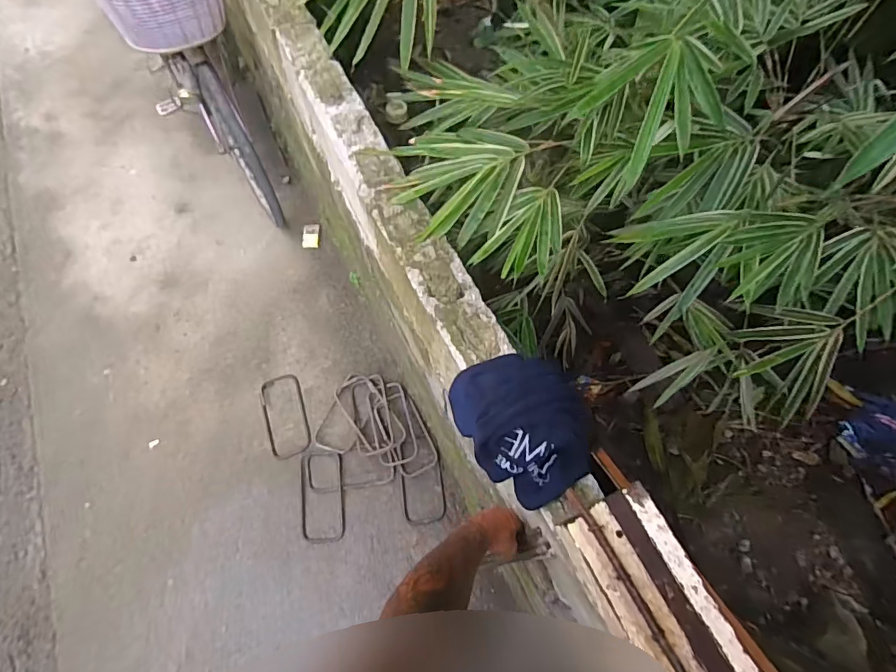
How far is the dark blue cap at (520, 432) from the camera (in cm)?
71.3
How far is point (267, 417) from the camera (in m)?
1.567
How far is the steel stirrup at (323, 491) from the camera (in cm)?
146.9
